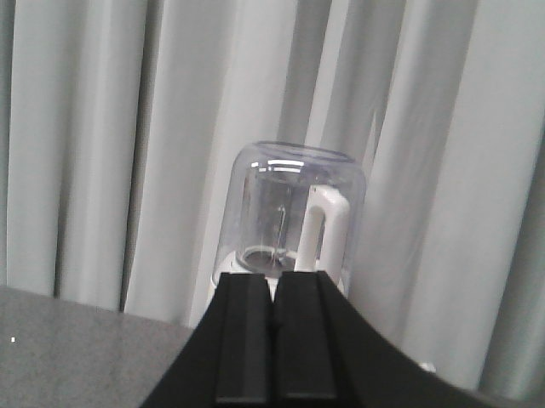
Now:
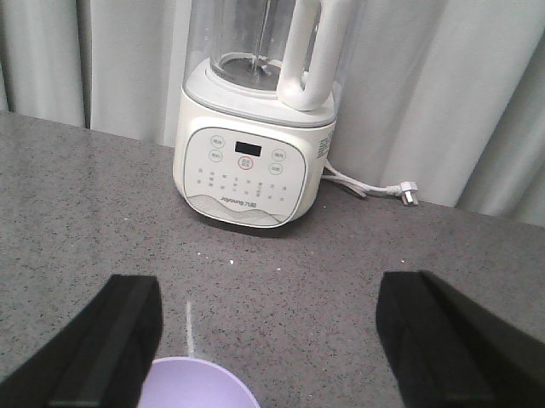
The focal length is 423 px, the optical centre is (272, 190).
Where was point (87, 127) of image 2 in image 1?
[121, 311]
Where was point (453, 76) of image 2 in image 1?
[449, 264]
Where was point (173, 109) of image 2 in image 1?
[200, 293]
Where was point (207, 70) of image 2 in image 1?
[232, 263]
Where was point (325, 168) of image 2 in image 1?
hidden
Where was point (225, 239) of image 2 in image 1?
out of view
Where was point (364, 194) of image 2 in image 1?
hidden
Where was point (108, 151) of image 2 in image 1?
[138, 334]
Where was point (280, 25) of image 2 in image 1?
[294, 227]
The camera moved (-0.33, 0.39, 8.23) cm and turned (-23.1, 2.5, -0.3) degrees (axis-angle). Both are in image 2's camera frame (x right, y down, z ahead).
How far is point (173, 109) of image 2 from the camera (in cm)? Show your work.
Same point in image 1: (200, 293)
Lens distortion: small
With the camera's turn undone = (200, 293) rotated by (23.1, -2.5, 0.3) degrees = (182, 120)
Shift in y = 120 - 109 = 11 px
Pixels from centre = 120 - 190 = -70 px
Depth = (focal length × move down - pixels from centre × move ahead) / shift = (423 × 0.39 - (-70) × 8.23) / 11 = (164.97 - (-576.1)) / 11 = 741.07 / 11 = 67.4 cm
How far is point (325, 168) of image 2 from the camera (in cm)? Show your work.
Same point in image 1: hidden, so can't triangulate
Depth ≈ 69.7 cm
